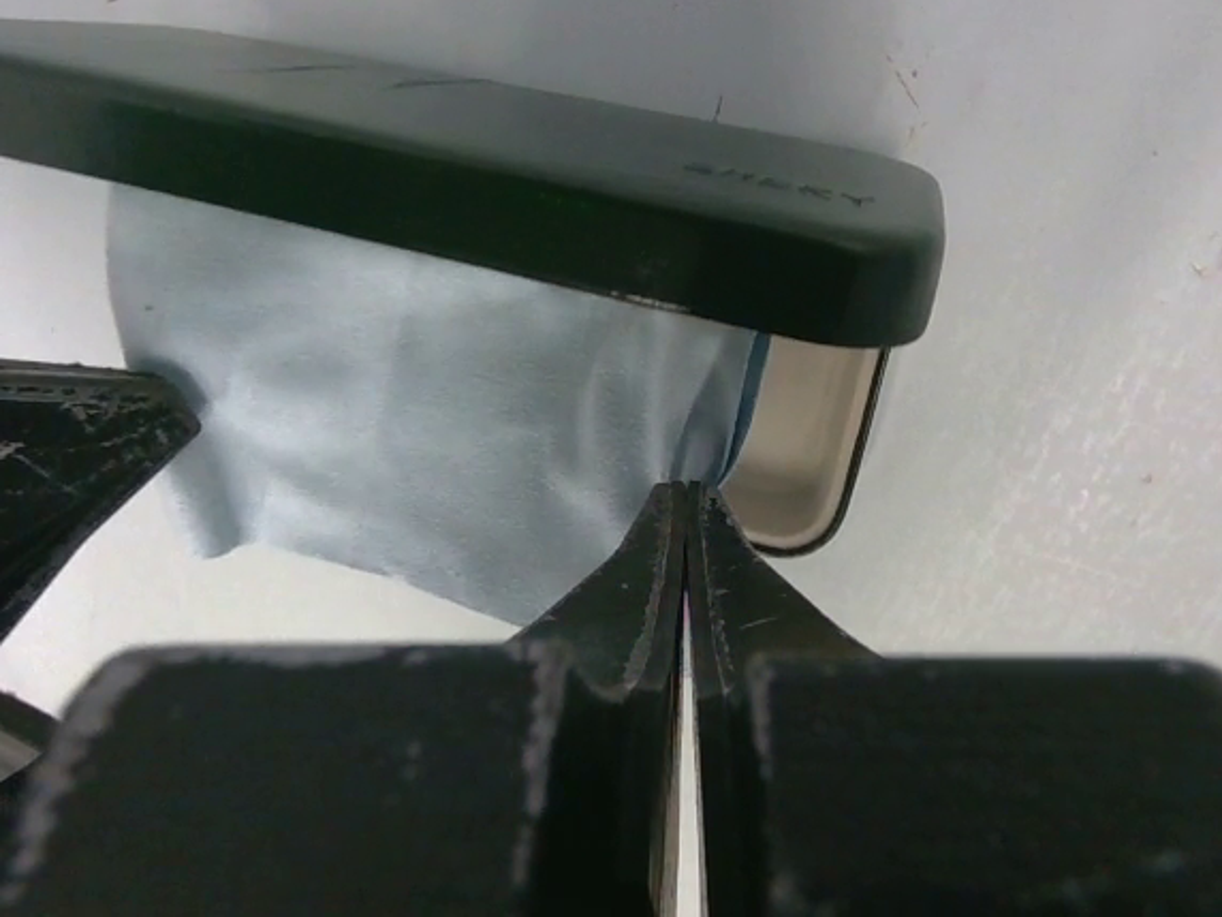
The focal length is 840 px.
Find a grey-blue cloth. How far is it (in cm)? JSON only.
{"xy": [458, 430], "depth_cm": 14.9}
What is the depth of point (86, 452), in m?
0.14
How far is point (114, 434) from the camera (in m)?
0.14
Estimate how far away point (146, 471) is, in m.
0.15
